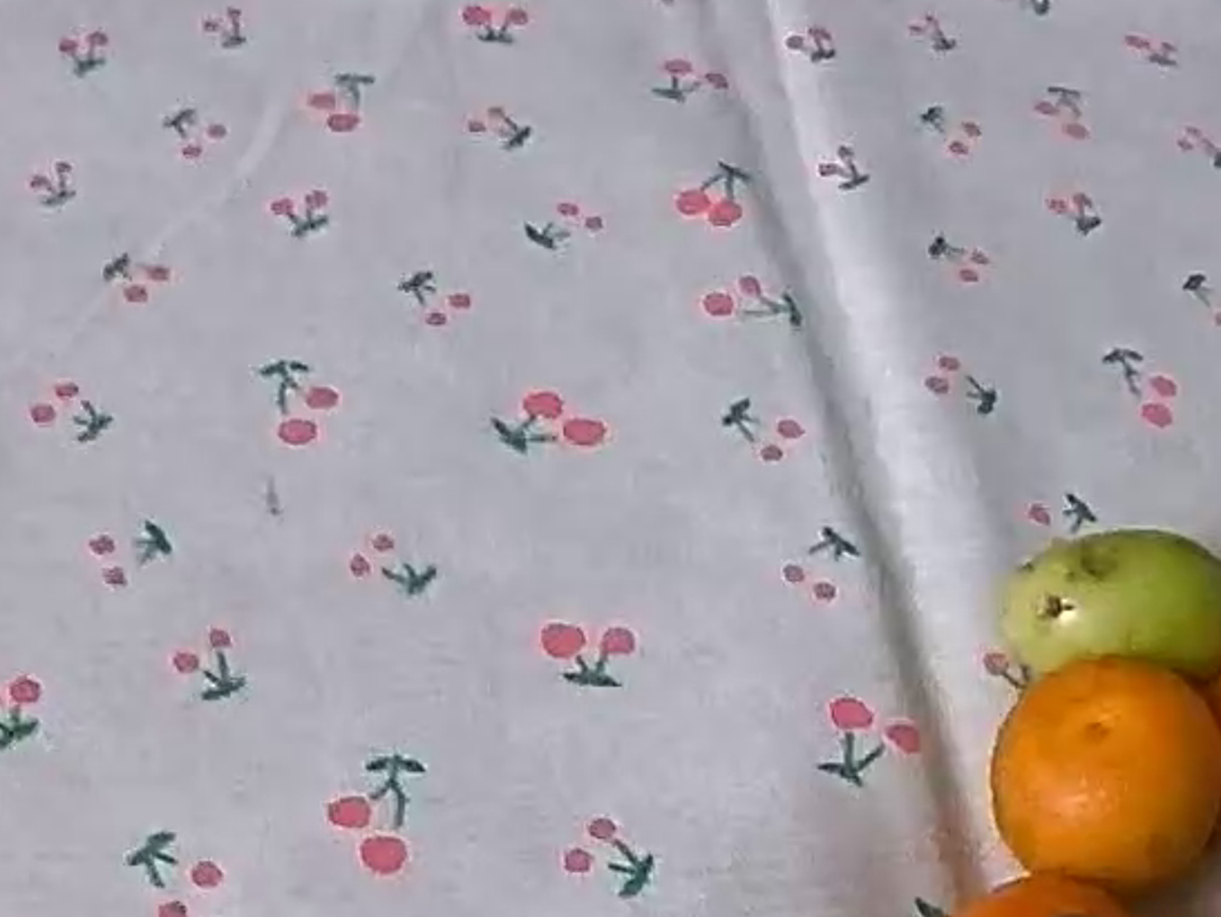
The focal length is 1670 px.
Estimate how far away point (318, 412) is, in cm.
27.0
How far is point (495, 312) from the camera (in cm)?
28.9
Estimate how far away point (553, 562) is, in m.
0.26
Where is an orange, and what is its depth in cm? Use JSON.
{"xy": [1112, 745], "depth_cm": 22.0}
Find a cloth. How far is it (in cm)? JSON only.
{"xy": [417, 443], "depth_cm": 26.9}
